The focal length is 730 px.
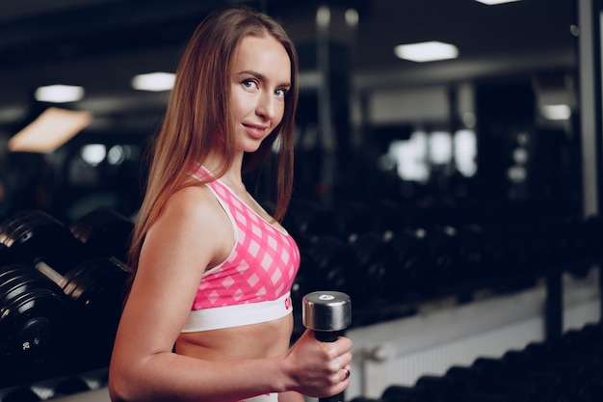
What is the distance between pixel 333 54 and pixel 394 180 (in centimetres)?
177

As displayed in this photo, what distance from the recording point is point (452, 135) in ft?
24.0

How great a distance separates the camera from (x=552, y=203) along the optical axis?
129 inches

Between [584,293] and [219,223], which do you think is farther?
[584,293]

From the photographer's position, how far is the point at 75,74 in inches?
185

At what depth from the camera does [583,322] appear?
3100 mm

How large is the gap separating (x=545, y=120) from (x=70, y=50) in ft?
9.18

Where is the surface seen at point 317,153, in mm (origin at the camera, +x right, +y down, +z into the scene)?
(86, -256, 3939)

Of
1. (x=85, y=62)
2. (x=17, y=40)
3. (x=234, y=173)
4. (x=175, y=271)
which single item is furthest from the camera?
(x=85, y=62)

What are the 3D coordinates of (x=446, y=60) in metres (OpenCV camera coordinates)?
(1.21, -1.18, 6.09)

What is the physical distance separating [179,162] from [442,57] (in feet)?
17.1

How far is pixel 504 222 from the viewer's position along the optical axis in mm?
2592

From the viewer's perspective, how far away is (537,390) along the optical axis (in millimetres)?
1752

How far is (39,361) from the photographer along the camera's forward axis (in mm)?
1062

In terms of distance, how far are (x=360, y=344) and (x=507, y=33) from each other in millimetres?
3250

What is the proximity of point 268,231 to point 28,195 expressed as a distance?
2.54 meters

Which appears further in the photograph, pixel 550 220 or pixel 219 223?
pixel 550 220

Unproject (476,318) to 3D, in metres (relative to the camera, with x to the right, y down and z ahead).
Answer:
(0.61, 0.41, 2.53)

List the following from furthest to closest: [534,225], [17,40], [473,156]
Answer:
[473,156]
[17,40]
[534,225]

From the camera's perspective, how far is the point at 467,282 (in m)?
2.08

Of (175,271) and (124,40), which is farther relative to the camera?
(124,40)

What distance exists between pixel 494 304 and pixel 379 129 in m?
5.53

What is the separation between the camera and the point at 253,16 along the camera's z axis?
97 cm
